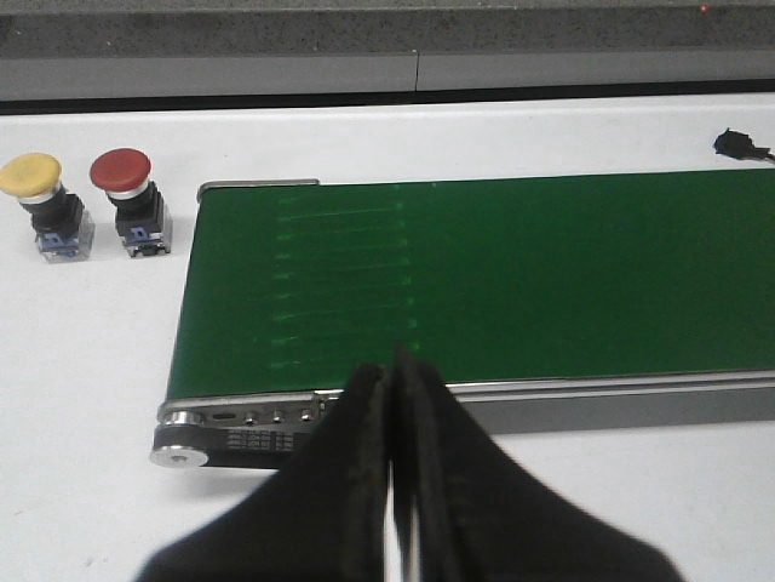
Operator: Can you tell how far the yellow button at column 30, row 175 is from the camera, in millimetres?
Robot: 389 millimetres from the camera.
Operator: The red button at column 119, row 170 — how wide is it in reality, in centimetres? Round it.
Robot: Something like 4 centimetres.
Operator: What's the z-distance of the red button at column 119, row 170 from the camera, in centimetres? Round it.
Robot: 39 centimetres or so.
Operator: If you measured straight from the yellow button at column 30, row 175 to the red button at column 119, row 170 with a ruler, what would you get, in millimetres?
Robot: 55 millimetres or so.
